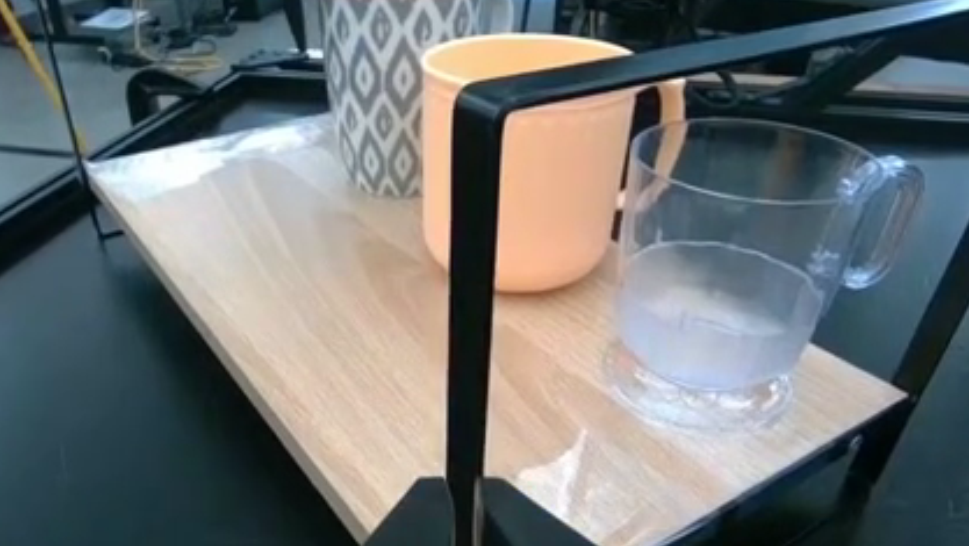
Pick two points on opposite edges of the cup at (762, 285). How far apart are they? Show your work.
Real size ≈ 10.3 cm
Opposite edges: (744, 429), (782, 127)
Apparent size = √((782 - 744)² + (429 - 127)²) = 304 px
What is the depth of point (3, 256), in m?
0.483
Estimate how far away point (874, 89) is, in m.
0.648
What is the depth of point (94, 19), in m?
4.709
